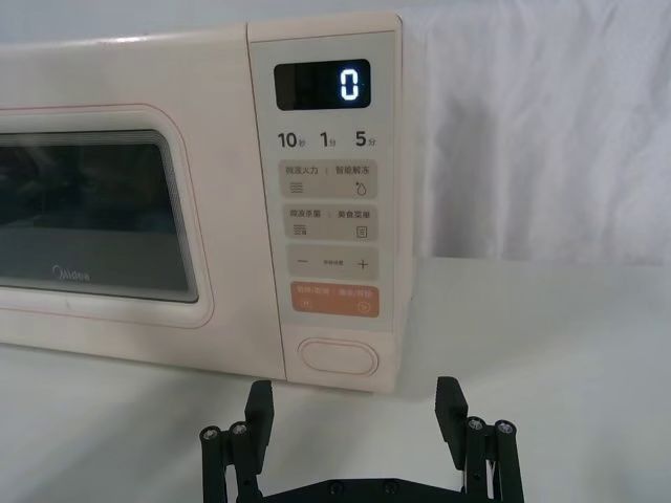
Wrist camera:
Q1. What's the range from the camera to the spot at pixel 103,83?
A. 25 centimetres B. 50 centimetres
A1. A

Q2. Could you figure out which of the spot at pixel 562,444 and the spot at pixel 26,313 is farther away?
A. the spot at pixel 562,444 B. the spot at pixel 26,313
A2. B

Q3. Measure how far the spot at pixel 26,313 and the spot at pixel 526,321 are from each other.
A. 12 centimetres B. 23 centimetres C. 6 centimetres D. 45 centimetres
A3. D

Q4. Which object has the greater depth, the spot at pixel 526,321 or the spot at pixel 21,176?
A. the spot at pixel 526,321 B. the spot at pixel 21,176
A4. A

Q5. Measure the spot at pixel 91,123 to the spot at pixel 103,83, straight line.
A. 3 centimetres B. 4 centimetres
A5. A

